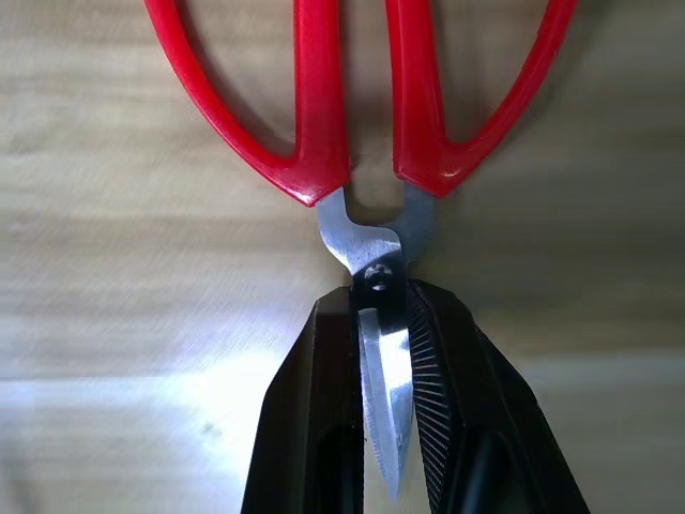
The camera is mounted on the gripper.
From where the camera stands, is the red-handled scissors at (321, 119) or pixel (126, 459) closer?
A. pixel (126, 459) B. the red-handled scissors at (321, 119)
B
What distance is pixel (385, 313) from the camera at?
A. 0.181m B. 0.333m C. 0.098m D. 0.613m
C
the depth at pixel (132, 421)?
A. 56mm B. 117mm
B
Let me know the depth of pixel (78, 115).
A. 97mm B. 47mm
A
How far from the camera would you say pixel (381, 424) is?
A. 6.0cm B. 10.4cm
B
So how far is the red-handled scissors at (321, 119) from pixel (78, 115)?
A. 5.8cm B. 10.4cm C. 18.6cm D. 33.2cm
A
